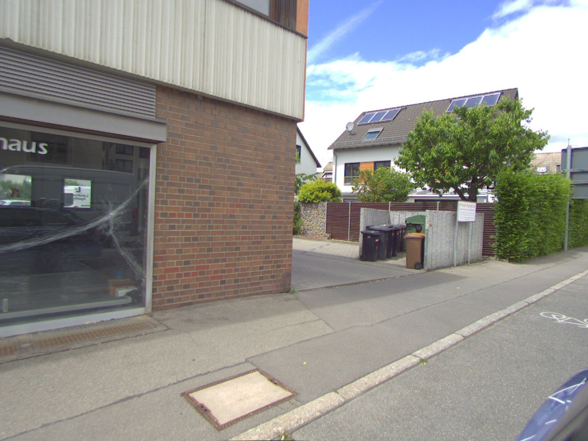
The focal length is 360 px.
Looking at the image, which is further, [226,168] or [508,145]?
[508,145]

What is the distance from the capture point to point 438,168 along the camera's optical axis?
14291 millimetres

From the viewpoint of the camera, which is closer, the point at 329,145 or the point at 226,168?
the point at 226,168

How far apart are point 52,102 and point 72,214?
1140 cm

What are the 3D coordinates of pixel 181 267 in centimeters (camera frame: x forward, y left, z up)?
(513, 162, -65)

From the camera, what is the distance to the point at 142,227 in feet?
15.4

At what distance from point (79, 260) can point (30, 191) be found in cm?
613

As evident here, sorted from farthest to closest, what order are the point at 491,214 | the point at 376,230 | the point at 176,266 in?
the point at 491,214
the point at 376,230
the point at 176,266

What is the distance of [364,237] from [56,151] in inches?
451

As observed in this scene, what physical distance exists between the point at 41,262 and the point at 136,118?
5.67 meters

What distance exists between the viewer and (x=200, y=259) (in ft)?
17.4

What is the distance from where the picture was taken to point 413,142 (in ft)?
53.3

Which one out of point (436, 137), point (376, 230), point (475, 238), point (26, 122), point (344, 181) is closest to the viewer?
point (26, 122)

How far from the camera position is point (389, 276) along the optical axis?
346 inches

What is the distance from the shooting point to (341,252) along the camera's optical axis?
1320 cm

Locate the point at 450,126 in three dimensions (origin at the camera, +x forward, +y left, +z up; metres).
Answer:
(14.94, -6.17, 3.58)

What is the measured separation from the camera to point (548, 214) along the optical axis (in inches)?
547

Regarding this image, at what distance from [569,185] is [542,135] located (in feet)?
6.64

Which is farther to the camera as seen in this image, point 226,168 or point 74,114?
point 226,168

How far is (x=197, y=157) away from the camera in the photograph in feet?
17.1

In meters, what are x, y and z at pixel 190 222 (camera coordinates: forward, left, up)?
(5.22, 1.51, -0.02)

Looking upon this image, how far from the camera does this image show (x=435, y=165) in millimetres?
14695

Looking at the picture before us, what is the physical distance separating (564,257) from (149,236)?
15649 mm
